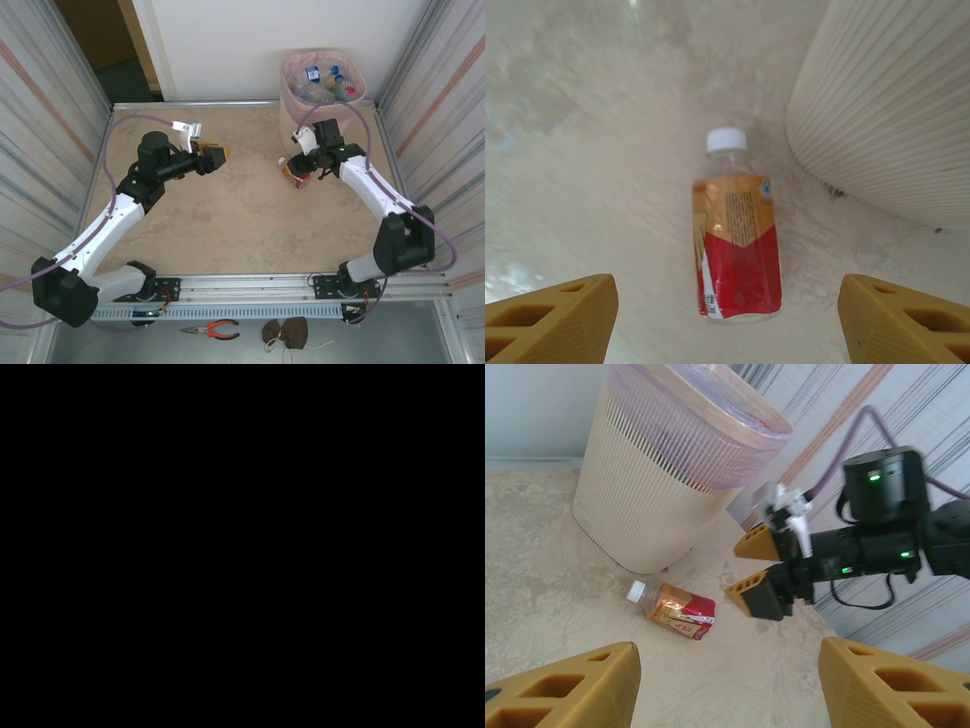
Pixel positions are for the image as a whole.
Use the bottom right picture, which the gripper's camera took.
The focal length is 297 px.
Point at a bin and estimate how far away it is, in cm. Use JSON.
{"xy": [664, 477], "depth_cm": 37.4}
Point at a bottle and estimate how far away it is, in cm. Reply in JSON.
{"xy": [673, 606], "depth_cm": 42.2}
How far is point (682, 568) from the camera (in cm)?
56.0
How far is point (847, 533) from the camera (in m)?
0.315
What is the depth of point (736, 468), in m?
0.363
